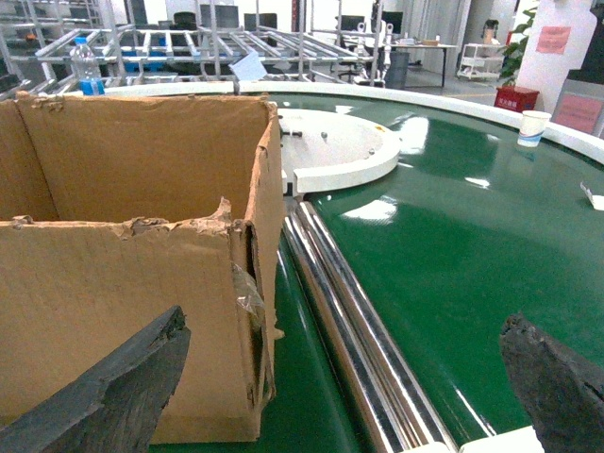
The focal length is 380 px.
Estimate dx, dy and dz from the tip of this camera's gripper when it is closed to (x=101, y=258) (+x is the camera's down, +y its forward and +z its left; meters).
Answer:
(-0.010, 0.098, 0.117)

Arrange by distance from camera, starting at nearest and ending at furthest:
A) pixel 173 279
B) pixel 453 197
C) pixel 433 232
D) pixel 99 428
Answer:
pixel 99 428, pixel 173 279, pixel 433 232, pixel 453 197

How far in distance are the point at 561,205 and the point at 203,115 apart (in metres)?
0.687

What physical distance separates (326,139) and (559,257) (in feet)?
2.360

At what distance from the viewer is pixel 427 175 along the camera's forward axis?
83.8cm

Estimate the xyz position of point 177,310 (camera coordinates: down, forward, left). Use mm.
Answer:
(20, 98, 33)

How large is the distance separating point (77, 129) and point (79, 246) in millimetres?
345

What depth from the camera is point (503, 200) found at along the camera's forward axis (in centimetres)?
74.3

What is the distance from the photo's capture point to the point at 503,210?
2.300ft

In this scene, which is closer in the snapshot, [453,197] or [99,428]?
[99,428]

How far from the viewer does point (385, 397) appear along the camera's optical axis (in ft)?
1.142

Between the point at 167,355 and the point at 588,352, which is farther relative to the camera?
the point at 588,352

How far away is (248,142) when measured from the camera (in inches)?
19.02

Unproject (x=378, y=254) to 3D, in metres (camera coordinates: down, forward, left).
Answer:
(0.030, 0.552, -0.104)

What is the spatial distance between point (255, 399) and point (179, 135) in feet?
1.103

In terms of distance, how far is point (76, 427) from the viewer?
0.061m

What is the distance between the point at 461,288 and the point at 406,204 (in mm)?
248

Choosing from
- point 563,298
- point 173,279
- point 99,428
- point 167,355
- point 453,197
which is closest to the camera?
point 99,428

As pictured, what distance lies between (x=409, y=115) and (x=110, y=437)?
137.2cm

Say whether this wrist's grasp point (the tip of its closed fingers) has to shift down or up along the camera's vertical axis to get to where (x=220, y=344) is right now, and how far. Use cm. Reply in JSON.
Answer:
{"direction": "down", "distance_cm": 4.5}

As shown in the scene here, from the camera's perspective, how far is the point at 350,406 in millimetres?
349

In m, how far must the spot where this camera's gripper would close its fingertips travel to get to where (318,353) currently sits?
0.313

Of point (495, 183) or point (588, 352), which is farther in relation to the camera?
point (495, 183)

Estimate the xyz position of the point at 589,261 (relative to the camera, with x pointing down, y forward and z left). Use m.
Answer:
(0.042, 0.566, -0.425)

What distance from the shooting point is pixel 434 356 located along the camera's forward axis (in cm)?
39.0

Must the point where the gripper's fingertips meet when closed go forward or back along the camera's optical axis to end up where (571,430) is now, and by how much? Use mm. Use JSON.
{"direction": "back", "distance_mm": 25}

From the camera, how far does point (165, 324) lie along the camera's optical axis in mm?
87
